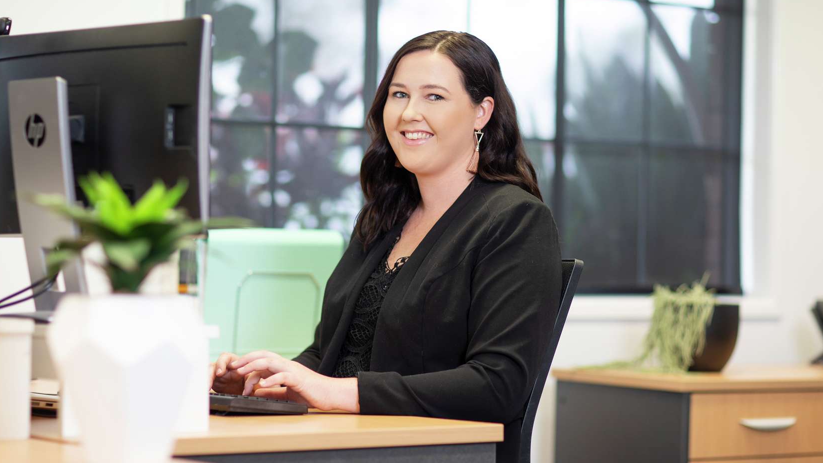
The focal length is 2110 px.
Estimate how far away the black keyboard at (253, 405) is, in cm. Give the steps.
Edge pixels: (209, 403), (308, 410)
Physical span ≈ 11.7 cm
Span in pixels = √((308 - 209)² + (410 - 403)²) = 99 px
Depth = focal length · physical span / span in pixels = 2110 · 11.7 / 99 = 249.4 cm
